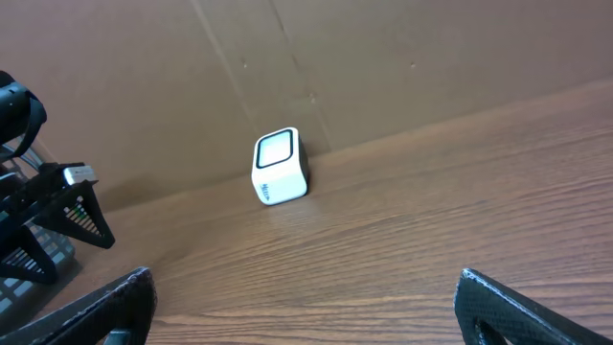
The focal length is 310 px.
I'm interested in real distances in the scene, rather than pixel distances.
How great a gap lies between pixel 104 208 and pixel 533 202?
1.015 m

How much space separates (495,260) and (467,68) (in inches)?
14.29

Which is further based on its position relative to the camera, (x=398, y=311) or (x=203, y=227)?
(x=203, y=227)

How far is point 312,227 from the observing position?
44.3 centimetres

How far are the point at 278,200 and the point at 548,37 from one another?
49.9 cm

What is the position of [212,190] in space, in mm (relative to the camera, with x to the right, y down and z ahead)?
(-214, 44, 726)

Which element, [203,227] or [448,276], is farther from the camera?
[203,227]

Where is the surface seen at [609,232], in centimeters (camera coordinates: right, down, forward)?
(26.4, 5.3, 26.6)

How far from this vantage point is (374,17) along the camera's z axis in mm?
518

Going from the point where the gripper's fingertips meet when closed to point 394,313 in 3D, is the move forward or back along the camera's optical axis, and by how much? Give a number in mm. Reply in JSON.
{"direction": "forward", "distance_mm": 184}

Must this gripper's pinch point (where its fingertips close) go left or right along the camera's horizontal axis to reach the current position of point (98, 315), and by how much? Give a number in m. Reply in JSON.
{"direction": "left", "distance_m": 0.047}

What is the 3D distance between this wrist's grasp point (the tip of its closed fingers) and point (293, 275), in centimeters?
29.3

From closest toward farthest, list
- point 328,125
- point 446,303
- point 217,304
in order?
point 446,303, point 217,304, point 328,125

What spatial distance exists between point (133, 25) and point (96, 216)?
45.0 cm

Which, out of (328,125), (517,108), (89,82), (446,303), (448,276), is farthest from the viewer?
(89,82)

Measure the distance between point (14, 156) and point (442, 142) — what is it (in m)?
0.583

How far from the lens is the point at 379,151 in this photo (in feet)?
1.857

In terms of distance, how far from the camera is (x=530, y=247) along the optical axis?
28.2cm

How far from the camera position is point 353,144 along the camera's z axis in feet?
2.086

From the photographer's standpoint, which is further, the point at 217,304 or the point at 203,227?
the point at 203,227

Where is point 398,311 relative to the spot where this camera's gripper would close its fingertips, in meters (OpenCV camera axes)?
(0.086, 0.092, 0.183)

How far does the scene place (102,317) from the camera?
0.071 m

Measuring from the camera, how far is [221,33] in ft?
1.928

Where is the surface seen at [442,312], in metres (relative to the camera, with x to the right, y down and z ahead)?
(0.117, 0.120, 0.262)

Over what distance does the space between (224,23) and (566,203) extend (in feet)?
1.903

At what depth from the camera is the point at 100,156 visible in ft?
2.680

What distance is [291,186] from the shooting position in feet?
1.717
